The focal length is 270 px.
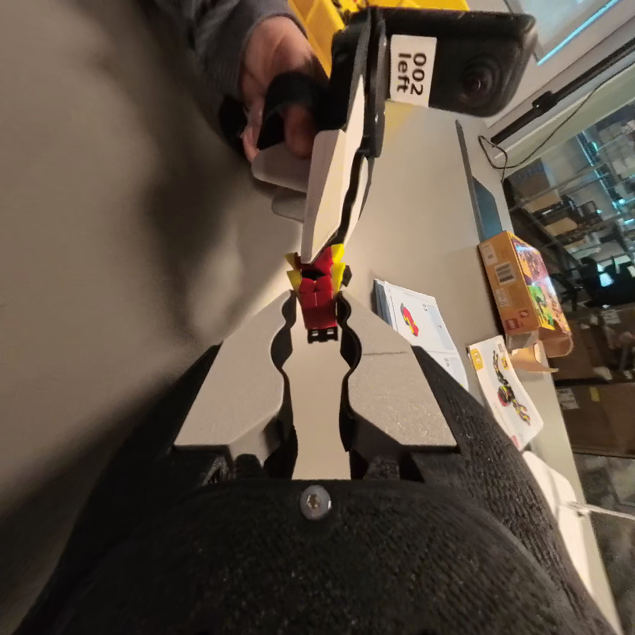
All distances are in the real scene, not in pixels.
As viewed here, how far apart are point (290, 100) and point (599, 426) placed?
9.487 ft

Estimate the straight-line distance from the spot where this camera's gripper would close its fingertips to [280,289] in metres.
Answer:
0.056

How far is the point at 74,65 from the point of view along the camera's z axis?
16.0cm

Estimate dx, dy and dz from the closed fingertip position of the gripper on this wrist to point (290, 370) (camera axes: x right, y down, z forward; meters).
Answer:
(-0.019, 0.051, 0.035)

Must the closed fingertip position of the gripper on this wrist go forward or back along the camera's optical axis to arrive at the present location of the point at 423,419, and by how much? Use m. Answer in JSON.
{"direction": "back", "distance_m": 0.084}

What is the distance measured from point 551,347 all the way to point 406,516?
1.833 ft

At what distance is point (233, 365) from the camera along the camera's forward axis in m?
0.087

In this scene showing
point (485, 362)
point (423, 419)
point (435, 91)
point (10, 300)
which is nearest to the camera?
point (423, 419)

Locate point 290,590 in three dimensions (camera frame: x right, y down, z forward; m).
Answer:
(-0.004, 0.041, 0.040)

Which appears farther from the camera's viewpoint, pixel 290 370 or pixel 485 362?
pixel 485 362

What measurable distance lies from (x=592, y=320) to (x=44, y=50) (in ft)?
10.329

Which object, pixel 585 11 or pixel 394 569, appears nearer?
pixel 394 569

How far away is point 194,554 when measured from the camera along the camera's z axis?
44 mm

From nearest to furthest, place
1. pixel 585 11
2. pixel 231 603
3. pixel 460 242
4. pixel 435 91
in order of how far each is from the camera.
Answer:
pixel 231 603, pixel 435 91, pixel 460 242, pixel 585 11

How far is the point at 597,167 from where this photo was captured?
9.332 feet

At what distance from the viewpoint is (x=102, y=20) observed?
6.99 inches

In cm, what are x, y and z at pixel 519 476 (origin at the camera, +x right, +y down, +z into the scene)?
(4.4, 3.4, 5.8)

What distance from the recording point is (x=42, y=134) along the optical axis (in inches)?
5.59

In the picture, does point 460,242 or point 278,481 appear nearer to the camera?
point 278,481

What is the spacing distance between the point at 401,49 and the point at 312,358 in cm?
21.2

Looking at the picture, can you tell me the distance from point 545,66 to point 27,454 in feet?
12.789

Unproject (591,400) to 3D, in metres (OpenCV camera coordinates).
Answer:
(2.069, 0.623, 2.011)

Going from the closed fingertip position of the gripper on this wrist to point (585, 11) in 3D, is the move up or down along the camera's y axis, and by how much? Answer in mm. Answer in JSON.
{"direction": "up", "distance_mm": 2408}

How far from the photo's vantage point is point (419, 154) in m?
0.410

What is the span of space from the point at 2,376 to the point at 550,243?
5.018 meters

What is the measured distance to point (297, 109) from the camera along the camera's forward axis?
14.0 centimetres

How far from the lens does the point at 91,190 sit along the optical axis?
0.485 ft
